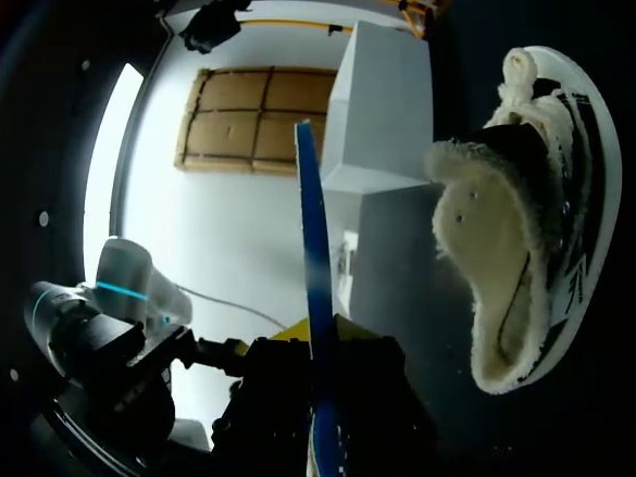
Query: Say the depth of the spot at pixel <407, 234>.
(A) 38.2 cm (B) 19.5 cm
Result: A
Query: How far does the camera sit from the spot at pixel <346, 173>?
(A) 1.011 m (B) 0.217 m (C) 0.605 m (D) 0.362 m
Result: D
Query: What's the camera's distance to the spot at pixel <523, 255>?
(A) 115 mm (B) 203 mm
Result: A
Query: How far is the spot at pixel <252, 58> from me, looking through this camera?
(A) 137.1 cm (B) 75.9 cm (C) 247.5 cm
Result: A
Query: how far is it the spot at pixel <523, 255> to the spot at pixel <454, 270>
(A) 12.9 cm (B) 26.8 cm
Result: A
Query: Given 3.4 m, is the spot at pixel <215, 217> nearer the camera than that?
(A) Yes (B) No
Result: A
